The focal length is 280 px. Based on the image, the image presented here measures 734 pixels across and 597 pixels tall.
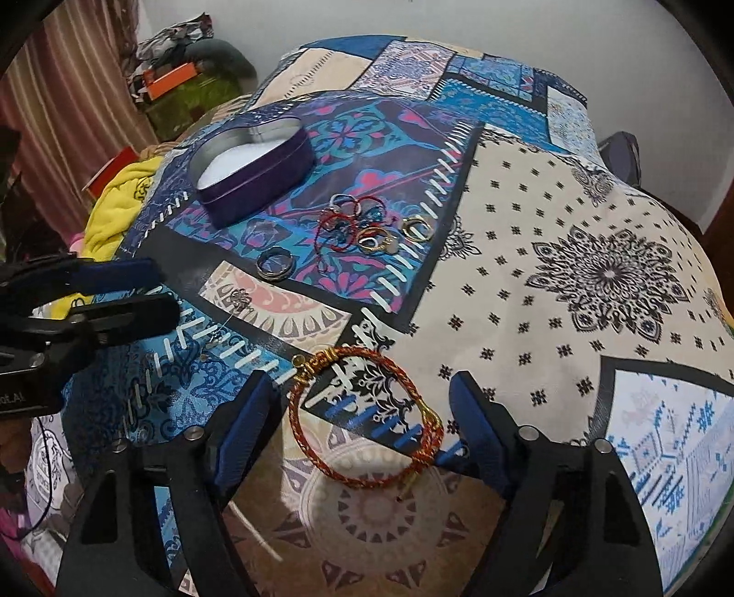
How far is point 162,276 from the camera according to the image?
151 mm

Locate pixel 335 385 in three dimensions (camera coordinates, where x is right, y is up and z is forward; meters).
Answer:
(-0.009, -0.034, 0.114)

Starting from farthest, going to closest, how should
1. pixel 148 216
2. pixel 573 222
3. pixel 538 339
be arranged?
pixel 148 216
pixel 573 222
pixel 538 339

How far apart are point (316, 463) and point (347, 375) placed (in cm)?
3.9

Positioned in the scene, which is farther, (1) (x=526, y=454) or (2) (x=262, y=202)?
(2) (x=262, y=202)

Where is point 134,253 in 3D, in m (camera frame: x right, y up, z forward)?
(-0.185, 0.042, 0.178)

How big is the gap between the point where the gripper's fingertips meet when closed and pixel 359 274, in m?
0.06

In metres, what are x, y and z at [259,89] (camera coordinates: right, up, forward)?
(-0.217, 0.472, 0.463)

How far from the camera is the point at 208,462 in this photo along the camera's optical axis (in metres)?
0.06

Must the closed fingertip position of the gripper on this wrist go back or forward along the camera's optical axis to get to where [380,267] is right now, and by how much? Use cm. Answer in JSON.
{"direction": "forward", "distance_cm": 2.1}

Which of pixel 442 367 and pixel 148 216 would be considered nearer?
pixel 442 367

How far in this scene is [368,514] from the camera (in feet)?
0.28

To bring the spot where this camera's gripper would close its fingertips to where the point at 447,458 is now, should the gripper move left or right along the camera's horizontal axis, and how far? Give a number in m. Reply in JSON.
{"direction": "right", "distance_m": 0.036}

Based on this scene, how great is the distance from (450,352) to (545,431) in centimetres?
5.7

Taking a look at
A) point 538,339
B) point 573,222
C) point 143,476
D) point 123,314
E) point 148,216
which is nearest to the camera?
point 143,476

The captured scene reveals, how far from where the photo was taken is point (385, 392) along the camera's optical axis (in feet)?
0.37

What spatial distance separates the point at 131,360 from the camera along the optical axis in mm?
119

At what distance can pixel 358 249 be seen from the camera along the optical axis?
0.16 metres

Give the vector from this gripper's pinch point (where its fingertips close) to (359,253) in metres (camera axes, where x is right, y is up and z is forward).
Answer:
(0.000, 0.065, 0.029)

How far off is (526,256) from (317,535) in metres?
0.18

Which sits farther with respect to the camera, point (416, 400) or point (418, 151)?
point (418, 151)

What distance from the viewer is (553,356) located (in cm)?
9.7

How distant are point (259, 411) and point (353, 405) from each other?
0.124ft

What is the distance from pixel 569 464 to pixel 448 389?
0.07 meters

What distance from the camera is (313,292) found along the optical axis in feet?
0.47

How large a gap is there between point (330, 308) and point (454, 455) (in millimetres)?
89

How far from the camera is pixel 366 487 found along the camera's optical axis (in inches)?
3.57
